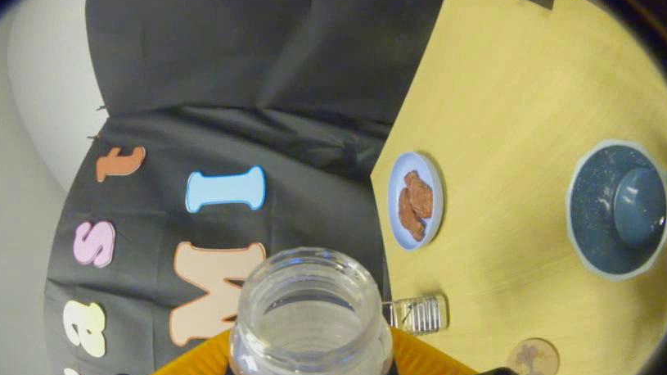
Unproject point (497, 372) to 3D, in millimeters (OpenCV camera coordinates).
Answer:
(61, 71, 58)

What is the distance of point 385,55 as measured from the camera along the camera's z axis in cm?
89.9

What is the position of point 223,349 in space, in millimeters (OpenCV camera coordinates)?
(-51, 85, 95)

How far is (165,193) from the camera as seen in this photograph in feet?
2.752

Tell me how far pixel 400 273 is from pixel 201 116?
3.670ft

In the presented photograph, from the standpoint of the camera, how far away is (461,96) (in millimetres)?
353

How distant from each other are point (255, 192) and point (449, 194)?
0.624m

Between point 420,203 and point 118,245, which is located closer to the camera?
point 420,203

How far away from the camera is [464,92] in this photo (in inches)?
13.51

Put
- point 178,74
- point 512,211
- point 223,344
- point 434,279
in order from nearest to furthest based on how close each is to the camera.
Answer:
point 223,344 < point 512,211 < point 434,279 < point 178,74

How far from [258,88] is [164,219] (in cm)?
73.4

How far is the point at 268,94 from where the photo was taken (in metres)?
1.089

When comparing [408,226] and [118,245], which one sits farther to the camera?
[118,245]

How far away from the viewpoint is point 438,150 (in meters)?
0.443

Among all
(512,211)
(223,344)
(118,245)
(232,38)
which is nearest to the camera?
(223,344)

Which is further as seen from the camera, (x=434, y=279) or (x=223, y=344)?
(x=434, y=279)

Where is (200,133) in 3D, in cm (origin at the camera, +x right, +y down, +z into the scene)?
(-55.7, -28.2, 102.5)

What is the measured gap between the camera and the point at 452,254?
38.4 cm

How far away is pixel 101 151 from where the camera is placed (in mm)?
985

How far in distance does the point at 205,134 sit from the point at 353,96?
2.087ft

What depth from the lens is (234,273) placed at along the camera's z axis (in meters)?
0.675

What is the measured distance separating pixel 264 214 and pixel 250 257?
165 mm

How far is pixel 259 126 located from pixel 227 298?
0.779 meters
